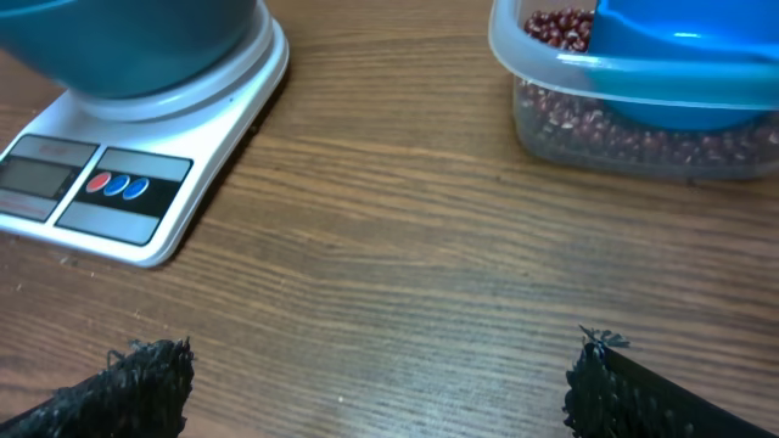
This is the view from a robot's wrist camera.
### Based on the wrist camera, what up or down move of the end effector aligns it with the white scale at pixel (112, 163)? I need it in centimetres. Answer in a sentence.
Looking through the wrist camera, the vertical separation between the gripper's forward line and the white scale is 0.4 cm up.

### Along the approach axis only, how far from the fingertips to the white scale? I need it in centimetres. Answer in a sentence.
In the pointing direction, the distance still to close between the jaws and the white scale is 15.2 cm.

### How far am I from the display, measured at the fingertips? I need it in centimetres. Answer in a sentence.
The distance separating the display from the fingertips is 26.7 cm.

